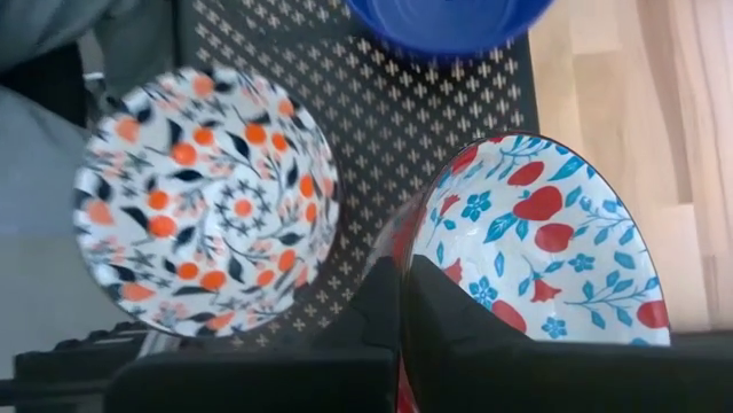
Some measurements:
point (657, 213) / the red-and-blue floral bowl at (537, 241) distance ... 27.5cm.
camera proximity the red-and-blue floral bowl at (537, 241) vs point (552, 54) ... The red-and-blue floral bowl at (537, 241).
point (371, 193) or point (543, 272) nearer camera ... Point (543, 272).
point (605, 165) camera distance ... 34.7cm.
